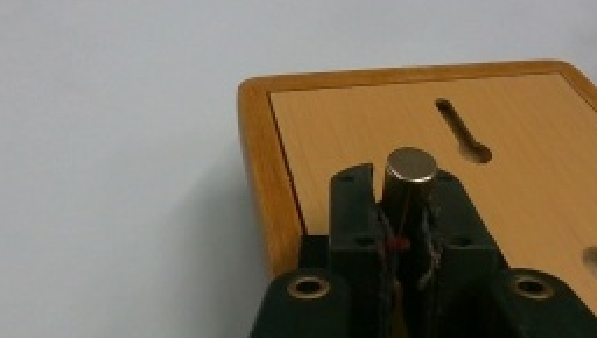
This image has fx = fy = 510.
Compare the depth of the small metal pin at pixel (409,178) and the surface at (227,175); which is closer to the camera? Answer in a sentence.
Of the small metal pin at pixel (409,178) and the surface at (227,175), nearest the camera position is the small metal pin at pixel (409,178).

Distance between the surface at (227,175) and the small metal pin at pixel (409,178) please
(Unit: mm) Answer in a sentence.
Measured point to point, the surface at (227,175) and the small metal pin at pixel (409,178) are 118 millimeters apart.

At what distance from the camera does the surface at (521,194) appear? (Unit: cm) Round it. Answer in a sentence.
The estimated depth of the surface at (521,194) from the camera is 12 centimeters.

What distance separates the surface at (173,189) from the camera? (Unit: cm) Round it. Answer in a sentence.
The depth of the surface at (173,189) is 19 centimeters.

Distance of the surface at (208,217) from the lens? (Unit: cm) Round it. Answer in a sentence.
Seen from the camera, the surface at (208,217) lies at a depth of 18 centimeters.

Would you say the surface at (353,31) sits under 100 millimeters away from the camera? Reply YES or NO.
NO

